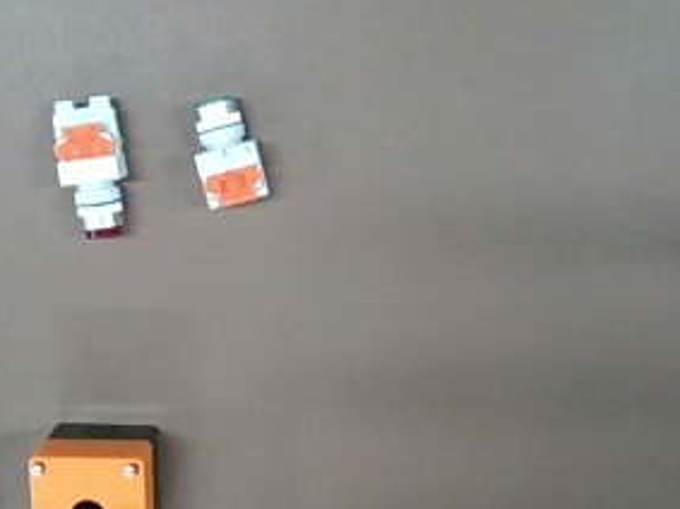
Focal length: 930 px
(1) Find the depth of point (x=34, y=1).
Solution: I'd estimate 56.6 centimetres.
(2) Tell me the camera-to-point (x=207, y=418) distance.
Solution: It's about 61.1 centimetres away.
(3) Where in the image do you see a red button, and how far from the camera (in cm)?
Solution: (x=90, y=159), 55.2 centimetres
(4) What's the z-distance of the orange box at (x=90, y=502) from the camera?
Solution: I'd estimate 56.5 centimetres.
